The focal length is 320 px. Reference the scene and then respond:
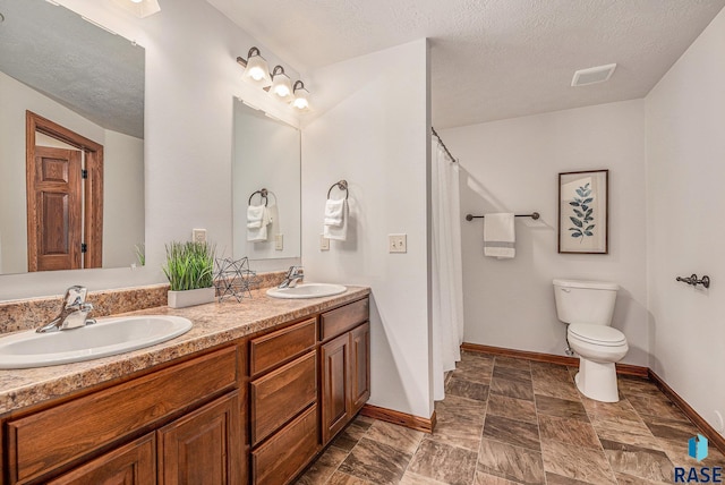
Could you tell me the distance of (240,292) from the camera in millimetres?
1812

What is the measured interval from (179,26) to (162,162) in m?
0.68

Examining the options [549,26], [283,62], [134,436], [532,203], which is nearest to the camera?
[134,436]

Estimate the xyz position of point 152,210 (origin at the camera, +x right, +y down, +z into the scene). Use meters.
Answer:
(-0.94, -0.14, 1.45)

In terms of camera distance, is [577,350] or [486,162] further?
[486,162]

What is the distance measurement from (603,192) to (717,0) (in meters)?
1.43

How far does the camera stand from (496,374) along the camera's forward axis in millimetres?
2717

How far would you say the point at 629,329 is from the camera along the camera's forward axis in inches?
107

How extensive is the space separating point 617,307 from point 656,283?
35 centimetres

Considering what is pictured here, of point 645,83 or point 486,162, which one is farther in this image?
point 486,162

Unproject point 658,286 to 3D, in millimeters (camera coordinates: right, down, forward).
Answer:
(2272, 334, 2477)

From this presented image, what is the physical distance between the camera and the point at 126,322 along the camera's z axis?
3.79ft

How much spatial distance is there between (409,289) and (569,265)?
1.82 meters

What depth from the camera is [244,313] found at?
52.9 inches

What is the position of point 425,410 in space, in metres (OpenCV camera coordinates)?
(0.38, 1.01, 1.93)

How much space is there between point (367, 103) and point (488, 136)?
1646 millimetres

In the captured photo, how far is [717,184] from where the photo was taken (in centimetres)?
177

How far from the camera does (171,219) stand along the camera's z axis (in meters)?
1.52

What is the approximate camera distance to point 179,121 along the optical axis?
1562 millimetres

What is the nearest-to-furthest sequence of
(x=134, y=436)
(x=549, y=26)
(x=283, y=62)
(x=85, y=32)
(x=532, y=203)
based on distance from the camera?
(x=134, y=436) < (x=85, y=32) < (x=549, y=26) < (x=283, y=62) < (x=532, y=203)

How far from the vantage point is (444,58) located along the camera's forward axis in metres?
2.17

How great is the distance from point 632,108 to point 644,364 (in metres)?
2.13

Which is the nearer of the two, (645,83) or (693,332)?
(693,332)
